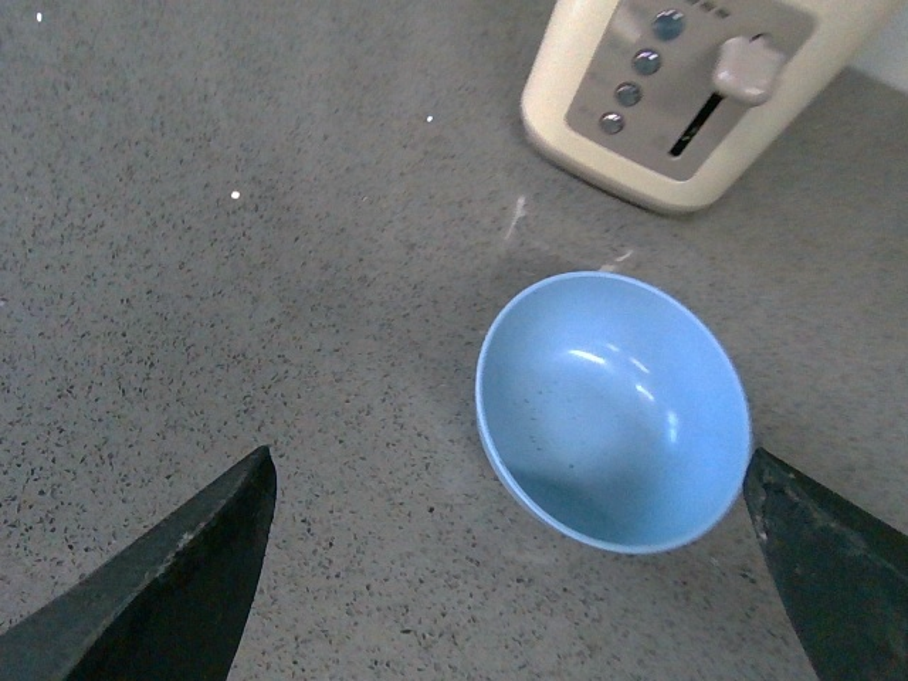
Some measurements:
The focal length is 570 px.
To bring the tool in line with the blue bowl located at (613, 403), nudge it right.
The gripper's remaining advance to be level with the blue bowl is 17 cm.
